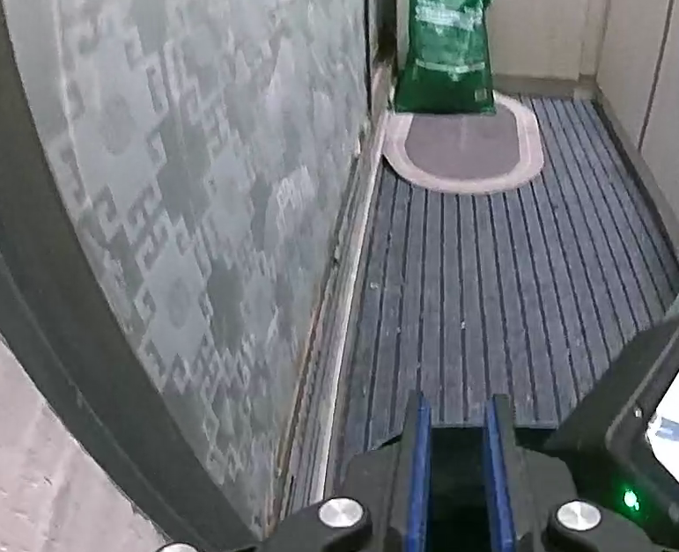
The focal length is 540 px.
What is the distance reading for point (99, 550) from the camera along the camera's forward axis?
15.5 centimetres

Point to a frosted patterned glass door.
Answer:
(178, 58)

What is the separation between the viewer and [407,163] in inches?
47.23

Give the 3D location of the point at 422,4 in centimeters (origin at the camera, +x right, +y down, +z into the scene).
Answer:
(18.6, -69.6, 125.6)

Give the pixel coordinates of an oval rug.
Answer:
(461,147)

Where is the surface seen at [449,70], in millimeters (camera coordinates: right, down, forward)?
(268, -530, 1304)

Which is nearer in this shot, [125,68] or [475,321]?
[125,68]

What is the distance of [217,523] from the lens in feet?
1.116

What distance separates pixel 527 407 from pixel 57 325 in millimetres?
657

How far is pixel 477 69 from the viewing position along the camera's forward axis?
130.9 centimetres

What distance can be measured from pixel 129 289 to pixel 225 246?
5.31 inches

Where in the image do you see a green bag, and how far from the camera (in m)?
(451,41), 1.277 m

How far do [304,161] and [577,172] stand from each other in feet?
2.605

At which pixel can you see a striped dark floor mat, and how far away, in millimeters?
[505,262], 934 millimeters

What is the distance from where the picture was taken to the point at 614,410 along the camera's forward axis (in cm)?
13.6

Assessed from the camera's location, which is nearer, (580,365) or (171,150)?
(171,150)

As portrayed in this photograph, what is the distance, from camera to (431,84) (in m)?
1.333

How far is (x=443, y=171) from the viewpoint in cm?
117.0

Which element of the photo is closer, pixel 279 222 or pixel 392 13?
pixel 279 222

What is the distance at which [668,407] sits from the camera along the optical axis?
134mm

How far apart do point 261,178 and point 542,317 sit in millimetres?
560
